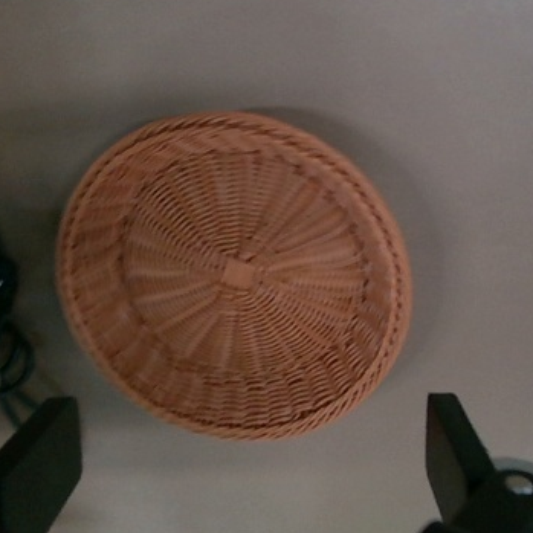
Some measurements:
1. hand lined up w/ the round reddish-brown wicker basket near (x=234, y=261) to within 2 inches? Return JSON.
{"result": false}
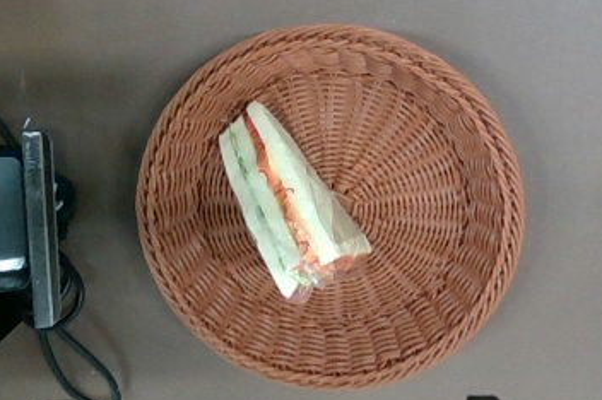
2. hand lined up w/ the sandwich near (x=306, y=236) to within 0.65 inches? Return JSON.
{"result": false}
